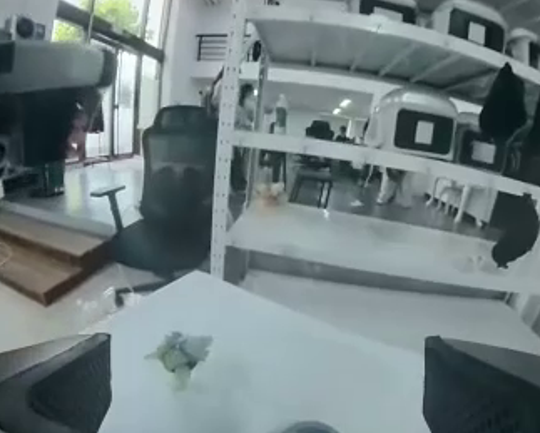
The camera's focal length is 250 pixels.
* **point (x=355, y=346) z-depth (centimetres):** 46.4
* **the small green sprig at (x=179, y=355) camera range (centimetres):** 32.5
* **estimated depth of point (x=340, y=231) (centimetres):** 112.0
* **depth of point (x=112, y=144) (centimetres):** 418.4
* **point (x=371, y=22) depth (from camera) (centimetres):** 64.0
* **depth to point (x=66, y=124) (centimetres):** 14.9
